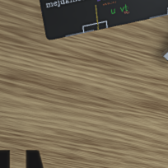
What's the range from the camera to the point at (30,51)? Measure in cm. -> I'd estimate 20.9 centimetres.
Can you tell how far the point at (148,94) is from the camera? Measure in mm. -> It's about 243 millimetres away.
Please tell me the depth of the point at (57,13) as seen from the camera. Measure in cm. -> Somewhere near 20.2 centimetres.
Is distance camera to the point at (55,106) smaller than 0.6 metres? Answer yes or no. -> Yes
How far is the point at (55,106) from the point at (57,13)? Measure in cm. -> The distance is about 6.8 centimetres.
